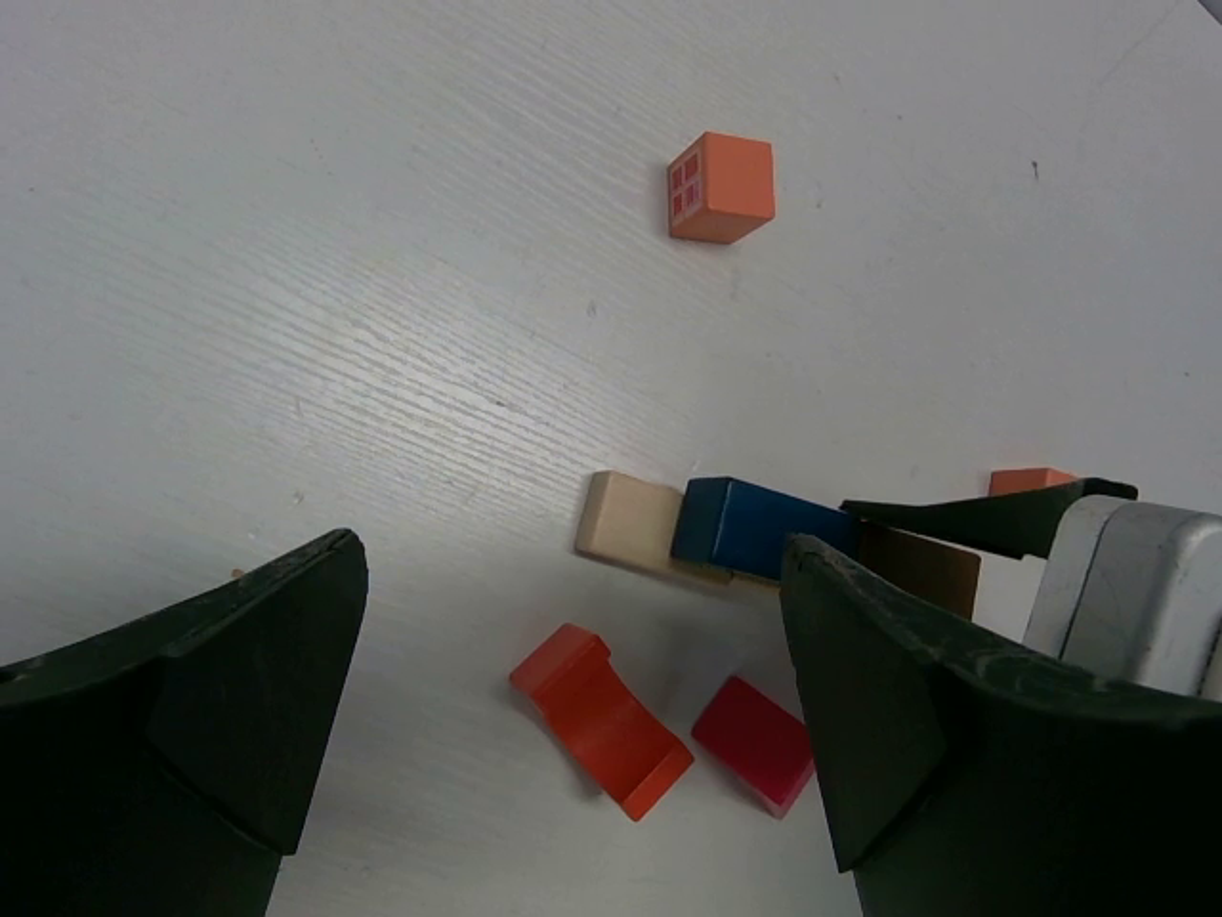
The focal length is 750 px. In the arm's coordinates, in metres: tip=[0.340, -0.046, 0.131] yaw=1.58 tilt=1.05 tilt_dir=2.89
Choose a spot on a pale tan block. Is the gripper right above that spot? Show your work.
Pale tan block: at (631, 514)
Where the gripper would land: (441, 546)
Offset right in the image ≈ 0.064 m
Offset up in the image ≈ 0.011 m
Image right, in the arm's axes = (cos(yaw), sin(yaw)) = (cos(1.58), sin(1.58)) = (-0.009, 1.000)
Image up, in the arm's axes = (-sin(yaw), cos(yaw)) = (-1.000, -0.009)
Move = offset right × image right + offset up × image up = 0.064 × (-0.009, 1.000) + 0.011 × (-1.000, -0.009) = (-0.012, 0.064) m
Target = tip + move = (0.340, -0.046) + (-0.012, 0.064) = (0.328, 0.018) m
Length of the move = √((-0.012)² + 0.064²) = 0.065 m
Lined up (within 0.02 m)? 0.065 ≥ 0.02, so no
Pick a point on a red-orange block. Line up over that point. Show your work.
Red-orange block: at (718, 186)
Where the gripper would land: (441, 546)
Offset right in the image ≈ 0.090 m
Offset up in the image ≈ 0.131 m
Image right, in the arm's axes = (cos(yaw), sin(yaw)) = (cos(1.58), sin(1.58)) = (-0.009, 1.000)
Image up, in the arm's axes = (-sin(yaw), cos(yaw)) = (-1.000, -0.009)
Move = offset right × image right + offset up × image up = 0.090 × (-0.009, 1.000) + 0.131 × (-1.000, -0.009) = (-0.132, 0.089) m
Target = tip + move = (0.340, -0.046) + (-0.132, 0.089) = (0.208, 0.043) m
Length of the move = √((-0.132)² + 0.089²) = 0.159 m
Lined up before moving (within 0.02 m)? 0.159 ≥ 0.02, so no
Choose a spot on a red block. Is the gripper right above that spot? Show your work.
Red block: at (745, 730)
Where the gripper would land: (441, 546)
Offset right in the image ≈ 0.115 m
Offset up in the image ≈ -0.070 m
Image right, in the arm's axes = (cos(yaw), sin(yaw)) = (cos(1.58), sin(1.58)) = (-0.009, 1.000)
Image up, in the arm's axes = (-sin(yaw), cos(yaw)) = (-1.000, -0.009)
Move = offset right × image right + offset up × image up = 0.115 × (-0.009, 1.000) + (-0.070) × (-1.000, -0.009) = (0.069, 0.116) m
Target = tip + move = (0.340, -0.046) + (0.069, 0.116) = (0.409, 0.070) m
Length of the move = √(0.069² + 0.116²) = 0.135 m
Lined up (within 0.02 m)? 0.135 ≥ 0.02, so no
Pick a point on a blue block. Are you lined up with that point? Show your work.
Blue block: at (736, 524)
Where the gripper would land: (441, 546)
Offset right in the image ≈ 0.088 m
Offset up in the image ≈ 0.007 m
Image right, in the arm's axes = (cos(yaw), sin(yaw)) = (cos(1.58), sin(1.58)) = (-0.009, 1.000)
Image up, in the arm's axes = (-sin(yaw), cos(yaw)) = (-1.000, -0.009)
Move = offset right × image right + offset up × image up = 0.088 × (-0.009, 1.000) + 0.007 × (-1.000, -0.009) = (-0.008, 0.088) m
Target = tip + move = (0.340, -0.046) + (-0.008, 0.088) = (0.332, 0.042) m
Length of the move = √((-0.008)² + 0.088²) = 0.088 m
Lined up (within 0.02 m)? 0.088 ≥ 0.02, so no
